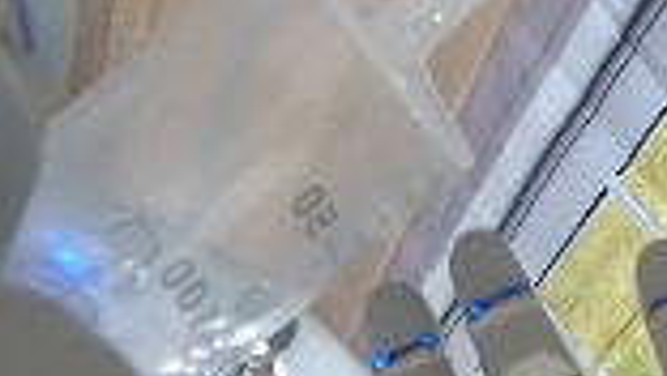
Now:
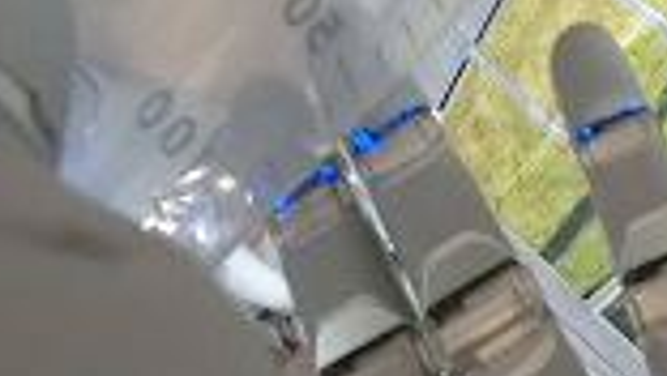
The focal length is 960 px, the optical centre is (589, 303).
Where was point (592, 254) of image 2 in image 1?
out of view
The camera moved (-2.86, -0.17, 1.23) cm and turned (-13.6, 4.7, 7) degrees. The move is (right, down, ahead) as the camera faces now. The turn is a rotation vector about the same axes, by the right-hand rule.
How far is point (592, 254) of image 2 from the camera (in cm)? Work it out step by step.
Same point in image 1: out of view, so can't triangulate
Depth by eye ≈ 77.5 cm
